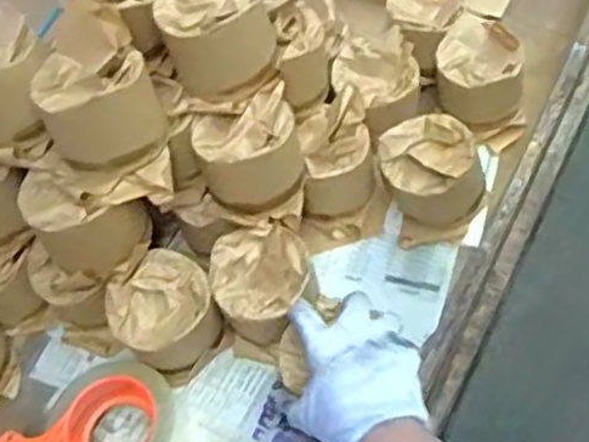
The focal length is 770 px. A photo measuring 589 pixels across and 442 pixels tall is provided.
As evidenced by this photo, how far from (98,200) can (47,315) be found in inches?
8.36

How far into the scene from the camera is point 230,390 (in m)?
0.768

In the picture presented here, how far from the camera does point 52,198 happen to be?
711mm

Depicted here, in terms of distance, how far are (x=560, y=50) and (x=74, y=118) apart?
1.816 feet

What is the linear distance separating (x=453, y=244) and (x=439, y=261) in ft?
0.078

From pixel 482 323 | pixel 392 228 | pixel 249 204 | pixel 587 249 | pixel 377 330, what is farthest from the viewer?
pixel 587 249

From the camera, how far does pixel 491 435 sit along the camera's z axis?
4.785 feet

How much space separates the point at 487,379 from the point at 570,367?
0.587ft

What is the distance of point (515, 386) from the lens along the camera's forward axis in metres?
1.544

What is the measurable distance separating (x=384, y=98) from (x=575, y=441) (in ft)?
3.152

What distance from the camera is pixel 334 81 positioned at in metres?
0.833

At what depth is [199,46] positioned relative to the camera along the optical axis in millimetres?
738

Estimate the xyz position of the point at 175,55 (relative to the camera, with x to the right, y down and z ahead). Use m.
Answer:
(-0.112, -0.158, 0.738)

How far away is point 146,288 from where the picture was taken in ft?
2.409

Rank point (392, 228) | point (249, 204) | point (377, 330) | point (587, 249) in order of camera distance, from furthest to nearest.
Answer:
point (587, 249) > point (392, 228) > point (249, 204) > point (377, 330)

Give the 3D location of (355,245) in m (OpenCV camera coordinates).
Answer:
(0.065, 0.026, 0.817)

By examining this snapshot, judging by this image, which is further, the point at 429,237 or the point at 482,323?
the point at 482,323

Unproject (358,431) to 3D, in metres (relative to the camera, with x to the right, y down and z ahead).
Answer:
(0.048, 0.152, 0.572)

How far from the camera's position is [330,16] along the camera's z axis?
854 millimetres

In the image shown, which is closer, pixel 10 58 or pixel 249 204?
pixel 10 58

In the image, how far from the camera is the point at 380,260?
2.652ft

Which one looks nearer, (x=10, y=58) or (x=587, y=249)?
(x=10, y=58)

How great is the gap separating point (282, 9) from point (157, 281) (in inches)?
11.26
